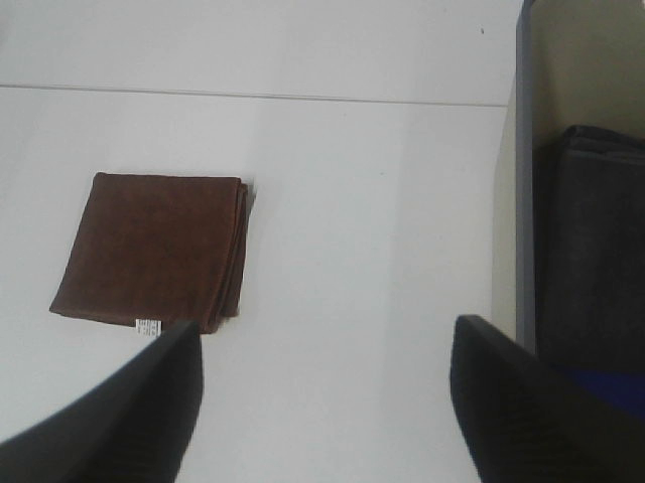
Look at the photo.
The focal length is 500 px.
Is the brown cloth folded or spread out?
Folded flat
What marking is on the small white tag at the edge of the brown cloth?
Dark lines or print
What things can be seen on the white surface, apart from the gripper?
A brown cloth and a bin holding dark fabric
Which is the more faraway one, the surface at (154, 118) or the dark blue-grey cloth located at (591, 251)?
the surface at (154, 118)
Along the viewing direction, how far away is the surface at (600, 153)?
0.430 metres
